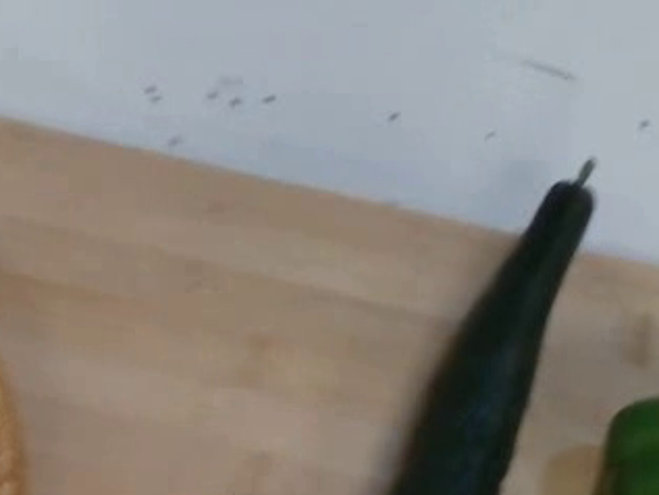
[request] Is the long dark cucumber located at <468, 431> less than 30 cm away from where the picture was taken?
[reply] Nope
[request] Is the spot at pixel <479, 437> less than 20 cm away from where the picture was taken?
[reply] Nope
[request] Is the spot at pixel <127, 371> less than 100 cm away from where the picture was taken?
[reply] Yep
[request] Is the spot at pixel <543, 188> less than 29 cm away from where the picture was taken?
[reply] Nope
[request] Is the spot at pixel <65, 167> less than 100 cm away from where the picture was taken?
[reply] Yep
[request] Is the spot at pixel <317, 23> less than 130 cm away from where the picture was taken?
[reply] Yep
